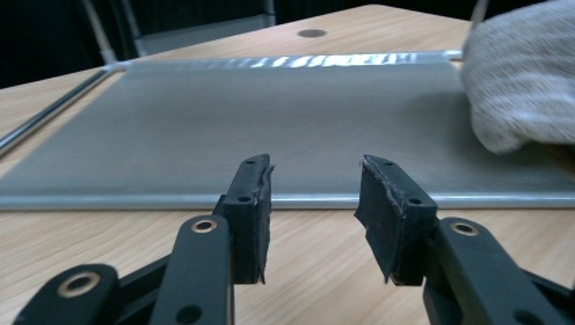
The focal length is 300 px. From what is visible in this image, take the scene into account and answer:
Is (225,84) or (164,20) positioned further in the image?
(164,20)

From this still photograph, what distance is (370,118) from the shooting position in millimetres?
283

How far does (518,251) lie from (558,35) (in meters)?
0.133

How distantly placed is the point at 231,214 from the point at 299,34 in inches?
19.53

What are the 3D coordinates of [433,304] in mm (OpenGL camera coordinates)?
(33, -33, -67)

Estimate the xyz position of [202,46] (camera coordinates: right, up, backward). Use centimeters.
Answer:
(-14.0, 19.1, -48.1)

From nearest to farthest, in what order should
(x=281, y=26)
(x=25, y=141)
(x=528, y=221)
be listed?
(x=528, y=221)
(x=25, y=141)
(x=281, y=26)

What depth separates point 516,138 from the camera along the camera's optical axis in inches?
7.46

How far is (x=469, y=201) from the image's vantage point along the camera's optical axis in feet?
0.638

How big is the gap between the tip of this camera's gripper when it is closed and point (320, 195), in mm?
92

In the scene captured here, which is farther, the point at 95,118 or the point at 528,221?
the point at 95,118

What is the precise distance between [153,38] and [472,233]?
1689 millimetres

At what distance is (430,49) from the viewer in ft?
1.394

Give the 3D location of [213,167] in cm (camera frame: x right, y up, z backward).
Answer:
(-5.9, -0.3, -23.5)

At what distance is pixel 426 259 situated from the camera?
0.242 ft

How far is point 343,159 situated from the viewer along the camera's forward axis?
23.6 centimetres

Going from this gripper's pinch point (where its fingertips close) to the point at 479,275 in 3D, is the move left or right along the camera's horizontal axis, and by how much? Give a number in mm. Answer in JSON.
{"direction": "right", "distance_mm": 26}

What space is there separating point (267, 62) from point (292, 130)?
17.5 centimetres

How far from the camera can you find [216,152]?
0.823 ft

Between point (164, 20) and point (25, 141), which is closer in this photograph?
point (25, 141)

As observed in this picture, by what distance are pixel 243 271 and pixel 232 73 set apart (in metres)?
0.344

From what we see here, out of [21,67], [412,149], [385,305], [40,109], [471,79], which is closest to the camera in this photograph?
[385,305]

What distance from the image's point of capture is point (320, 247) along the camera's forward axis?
0.174 meters

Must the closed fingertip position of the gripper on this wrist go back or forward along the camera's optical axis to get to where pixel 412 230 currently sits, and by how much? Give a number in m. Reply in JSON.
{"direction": "back", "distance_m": 0.040}

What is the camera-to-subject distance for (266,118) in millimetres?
292

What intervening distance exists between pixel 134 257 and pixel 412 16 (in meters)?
0.613

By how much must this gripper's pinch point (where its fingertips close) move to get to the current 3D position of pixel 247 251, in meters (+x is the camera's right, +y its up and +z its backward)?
(-0.020, -0.015, 0.037)
